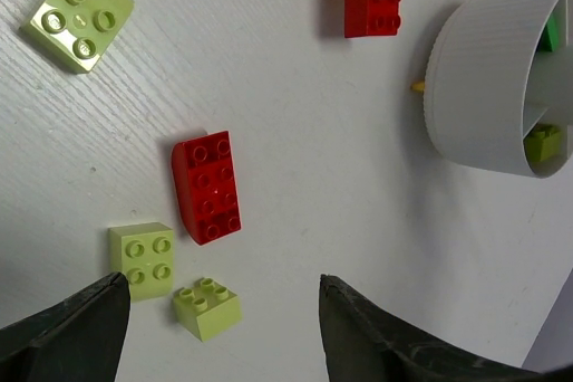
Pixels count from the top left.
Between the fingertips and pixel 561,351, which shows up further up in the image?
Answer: The fingertips.
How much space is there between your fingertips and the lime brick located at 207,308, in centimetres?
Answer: 12.3 cm.
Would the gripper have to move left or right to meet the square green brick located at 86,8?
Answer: Left.
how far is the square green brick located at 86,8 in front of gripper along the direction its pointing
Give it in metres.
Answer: 0.119 m.
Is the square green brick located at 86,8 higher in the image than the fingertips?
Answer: Yes.
